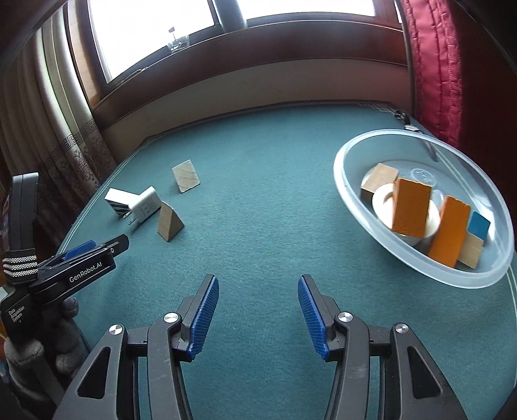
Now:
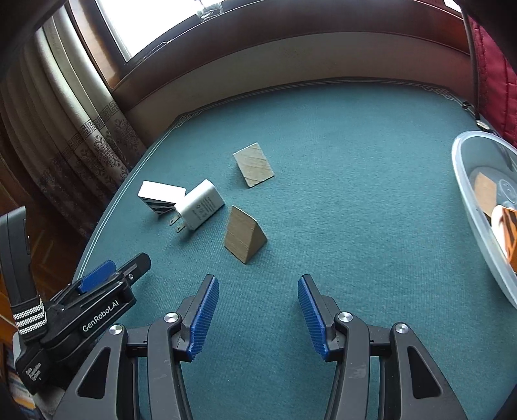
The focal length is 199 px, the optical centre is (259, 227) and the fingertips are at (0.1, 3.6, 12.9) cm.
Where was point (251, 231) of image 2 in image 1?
[170, 216]
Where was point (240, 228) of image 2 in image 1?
[165, 216]
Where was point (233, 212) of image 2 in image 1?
[162, 206]
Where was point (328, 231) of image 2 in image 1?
[225, 217]
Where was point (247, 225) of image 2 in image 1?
[169, 212]
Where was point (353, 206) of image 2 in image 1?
[248, 199]
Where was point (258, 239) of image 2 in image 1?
[176, 223]
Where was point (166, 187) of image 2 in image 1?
[126, 194]
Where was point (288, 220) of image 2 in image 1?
[200, 212]
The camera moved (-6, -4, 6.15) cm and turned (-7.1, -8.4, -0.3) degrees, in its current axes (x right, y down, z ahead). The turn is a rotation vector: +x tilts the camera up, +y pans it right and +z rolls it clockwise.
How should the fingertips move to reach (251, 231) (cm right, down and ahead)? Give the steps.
In image 1: (170, 216)
Lens distortion: too large to triangulate
Depth by eye ≈ 14.5 cm
Right of the camera = (x - centre x) · depth / focal length = (251 - 259) · 14.5 / 199 = -0.6 cm
Down from the camera = (y - centre y) · depth / focal length = (231 - 227) · 14.5 / 199 = 0.3 cm
From the fingertips = (right, down, depth) - fingertips = (-0.6, 0.3, 14.5) - (0.1, 3.6, 12.9) = (-0.7, -3.3, 1.6) cm
If I closed now, would that point be between the fingertips? no
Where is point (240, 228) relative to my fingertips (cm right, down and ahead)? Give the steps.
In image 1: (165, 216)
Lens distortion: too large to triangulate
Depth by eye ≈ 15.5 cm
Right of the camera = (x - centre x) · depth / focal length = (240 - 259) · 15.5 / 199 = -1.5 cm
Down from the camera = (y - centre y) · depth / focal length = (228 - 227) · 15.5 / 199 = 0.1 cm
From the fingertips = (right, down, depth) - fingertips = (-1.5, 0.1, 15.5) - (0.1, 3.6, 12.9) = (-1.6, -3.5, 2.6) cm
If I closed now, would that point be between the fingertips? no
